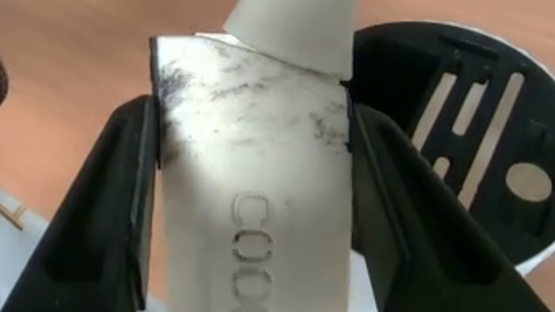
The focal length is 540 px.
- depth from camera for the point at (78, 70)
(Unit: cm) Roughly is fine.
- It's roughly 58 cm from the lens.
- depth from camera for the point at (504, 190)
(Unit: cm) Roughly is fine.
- It's roughly 27 cm from the lens.
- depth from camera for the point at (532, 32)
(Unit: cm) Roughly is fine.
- It's roughly 59 cm from the lens.
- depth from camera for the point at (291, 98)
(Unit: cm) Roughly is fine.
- It's roughly 12 cm from the lens.
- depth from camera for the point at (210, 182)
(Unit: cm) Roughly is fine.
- It's roughly 12 cm from the lens.
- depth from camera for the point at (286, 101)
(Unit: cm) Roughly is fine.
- It's roughly 12 cm from the lens.
